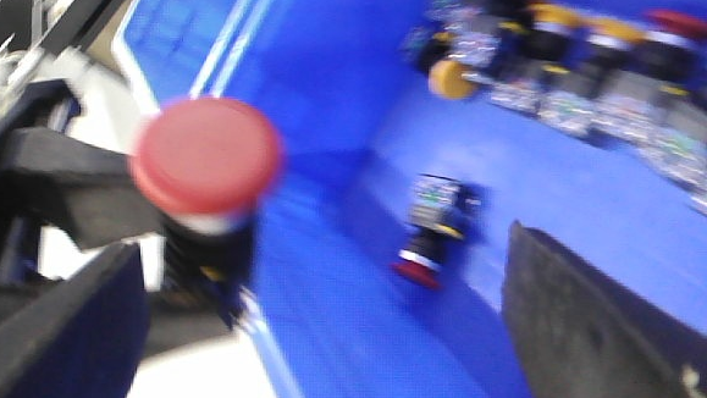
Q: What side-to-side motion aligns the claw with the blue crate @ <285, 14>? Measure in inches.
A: left by 0.9
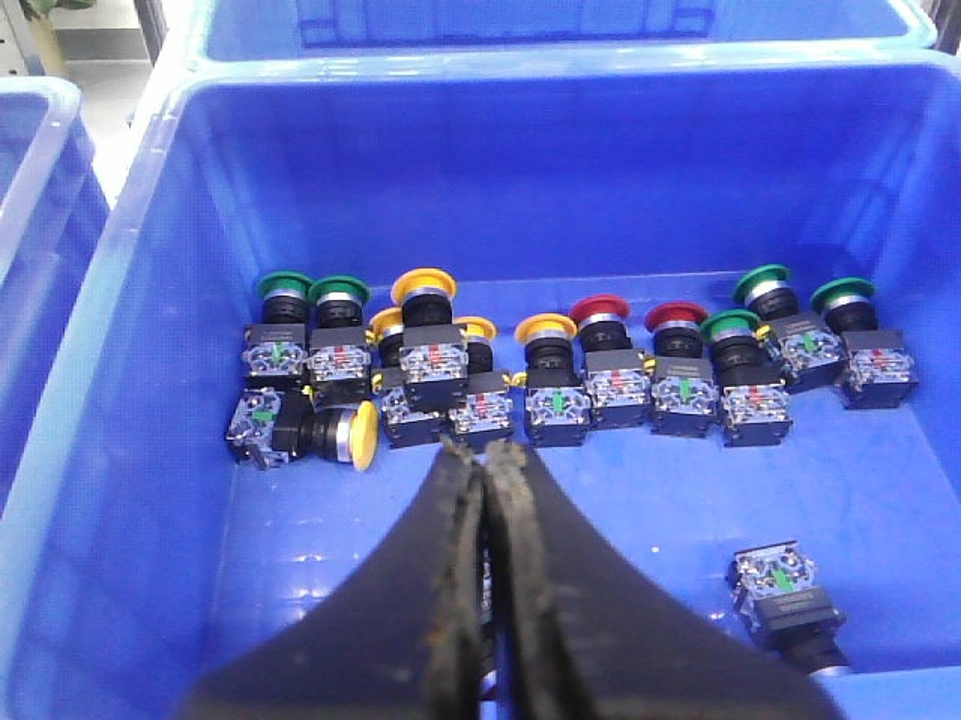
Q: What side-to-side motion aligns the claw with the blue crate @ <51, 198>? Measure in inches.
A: left by 7.5
